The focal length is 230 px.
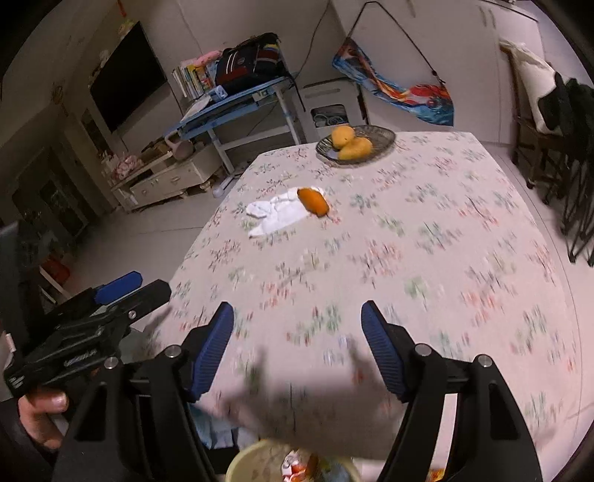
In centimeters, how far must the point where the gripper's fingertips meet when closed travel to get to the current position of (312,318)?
7.2

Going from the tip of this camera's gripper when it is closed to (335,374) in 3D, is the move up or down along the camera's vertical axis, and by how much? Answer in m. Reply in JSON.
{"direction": "down", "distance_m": 0.059}

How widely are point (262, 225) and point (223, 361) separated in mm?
185

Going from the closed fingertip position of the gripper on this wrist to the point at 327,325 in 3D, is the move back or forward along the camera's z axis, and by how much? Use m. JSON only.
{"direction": "forward", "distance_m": 0.057}

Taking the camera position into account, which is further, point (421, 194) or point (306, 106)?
point (306, 106)

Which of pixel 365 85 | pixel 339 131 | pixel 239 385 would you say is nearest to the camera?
pixel 239 385

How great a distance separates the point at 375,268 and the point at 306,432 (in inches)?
6.19

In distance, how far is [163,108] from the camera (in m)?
1.46

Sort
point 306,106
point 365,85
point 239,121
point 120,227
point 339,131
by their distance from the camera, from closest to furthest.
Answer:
point 339,131 → point 365,85 → point 306,106 → point 239,121 → point 120,227

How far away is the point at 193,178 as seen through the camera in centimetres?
148.8

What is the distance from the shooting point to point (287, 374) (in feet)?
0.54

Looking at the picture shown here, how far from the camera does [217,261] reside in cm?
29.4

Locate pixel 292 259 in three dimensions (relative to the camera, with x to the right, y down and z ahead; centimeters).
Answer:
(-0.5, 1.2, 25.4)

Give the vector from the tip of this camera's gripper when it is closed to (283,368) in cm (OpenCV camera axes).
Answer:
(-1.2, 6.2, 4.0)

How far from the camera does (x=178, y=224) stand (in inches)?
56.00

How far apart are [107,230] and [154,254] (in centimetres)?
196.1

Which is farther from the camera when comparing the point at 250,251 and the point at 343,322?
the point at 250,251

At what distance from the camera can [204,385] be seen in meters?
0.07

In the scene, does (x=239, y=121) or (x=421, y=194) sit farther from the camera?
(x=239, y=121)

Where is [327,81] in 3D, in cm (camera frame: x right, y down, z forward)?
(17.3, -95.8, 103.0)

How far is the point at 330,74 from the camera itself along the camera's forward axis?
1.04m

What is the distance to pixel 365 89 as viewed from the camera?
2.968 feet

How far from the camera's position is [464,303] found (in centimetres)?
15.0

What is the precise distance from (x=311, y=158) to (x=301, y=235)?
205 millimetres

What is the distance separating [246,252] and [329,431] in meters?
0.23

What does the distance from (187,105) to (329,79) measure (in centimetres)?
114.4

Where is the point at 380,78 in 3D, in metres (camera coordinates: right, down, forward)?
(0.398, -0.821, 0.810)
